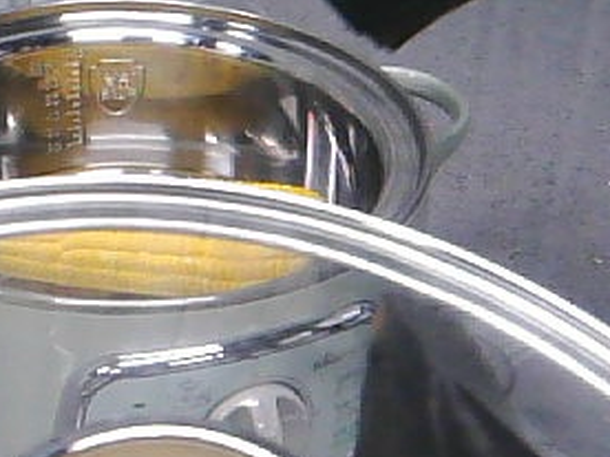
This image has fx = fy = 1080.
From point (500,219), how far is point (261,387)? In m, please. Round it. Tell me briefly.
roughly 0.35 m
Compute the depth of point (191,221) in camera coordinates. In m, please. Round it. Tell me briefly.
Around 0.19 m.
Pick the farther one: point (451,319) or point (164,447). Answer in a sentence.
Point (451,319) is farther.
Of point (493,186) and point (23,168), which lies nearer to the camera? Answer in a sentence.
Point (23,168) is nearer.
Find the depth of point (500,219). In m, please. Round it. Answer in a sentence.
It's about 0.63 m away.
